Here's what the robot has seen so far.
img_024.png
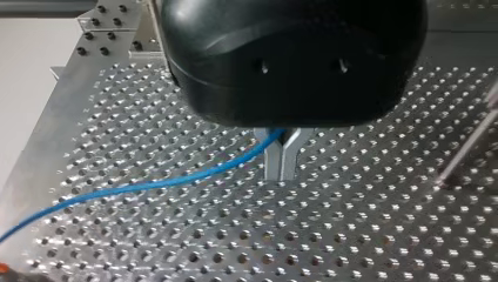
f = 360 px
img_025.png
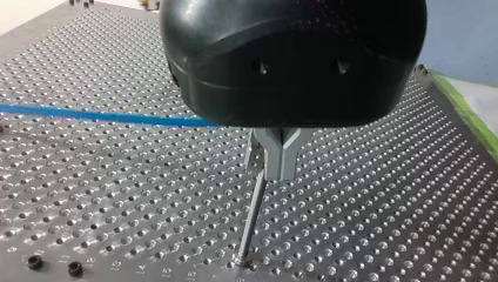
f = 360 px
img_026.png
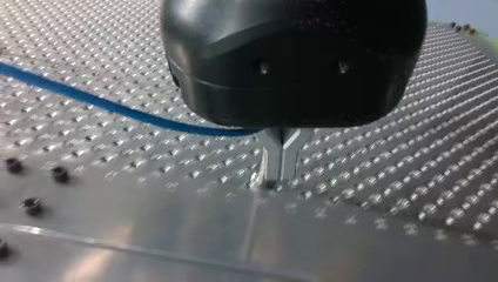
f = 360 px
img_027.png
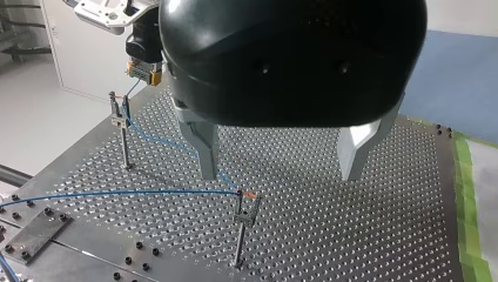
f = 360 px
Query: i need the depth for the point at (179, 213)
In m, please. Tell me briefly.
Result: It's 0.649 m away.
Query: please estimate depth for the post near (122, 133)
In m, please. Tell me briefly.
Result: Looks like 0.663 m.
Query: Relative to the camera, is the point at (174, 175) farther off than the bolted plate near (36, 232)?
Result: yes
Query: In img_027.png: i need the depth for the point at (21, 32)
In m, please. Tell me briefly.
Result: I'd say 2.141 m.
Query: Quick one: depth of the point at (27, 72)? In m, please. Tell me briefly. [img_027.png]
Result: I'd estimate 2.159 m.
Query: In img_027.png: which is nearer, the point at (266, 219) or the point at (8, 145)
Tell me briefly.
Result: The point at (266, 219), by the look of it.
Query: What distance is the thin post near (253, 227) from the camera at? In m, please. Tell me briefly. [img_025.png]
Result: 0.288 m from the camera.
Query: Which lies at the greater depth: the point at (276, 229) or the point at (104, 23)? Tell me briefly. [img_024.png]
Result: The point at (104, 23), by depth.
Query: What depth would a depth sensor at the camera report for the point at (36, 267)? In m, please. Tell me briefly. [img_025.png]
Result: Roughly 0.269 m.
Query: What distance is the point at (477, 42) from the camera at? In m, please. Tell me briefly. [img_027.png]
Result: The depth is 1.080 m.
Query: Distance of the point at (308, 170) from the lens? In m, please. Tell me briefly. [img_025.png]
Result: Approximately 0.434 m.
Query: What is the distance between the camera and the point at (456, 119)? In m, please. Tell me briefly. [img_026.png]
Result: 0.388 m, roughly.
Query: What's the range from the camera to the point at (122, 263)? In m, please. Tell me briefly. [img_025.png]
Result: Roughly 0.288 m from the viewpoint.
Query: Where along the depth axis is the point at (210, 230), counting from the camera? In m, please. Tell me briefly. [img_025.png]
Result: Depth: 0.332 m.
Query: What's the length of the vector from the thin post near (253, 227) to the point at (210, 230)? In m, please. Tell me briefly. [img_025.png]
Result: Straight line: 0.060 m.
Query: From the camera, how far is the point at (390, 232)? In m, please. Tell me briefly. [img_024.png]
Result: 0.306 m from the camera.
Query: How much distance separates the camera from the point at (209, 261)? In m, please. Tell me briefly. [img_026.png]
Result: Roughly 0.192 m.
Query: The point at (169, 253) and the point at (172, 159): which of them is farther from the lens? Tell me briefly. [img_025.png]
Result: The point at (172, 159) is the farther one.
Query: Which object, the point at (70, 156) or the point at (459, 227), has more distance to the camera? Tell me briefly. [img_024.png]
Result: Probably the point at (70, 156).
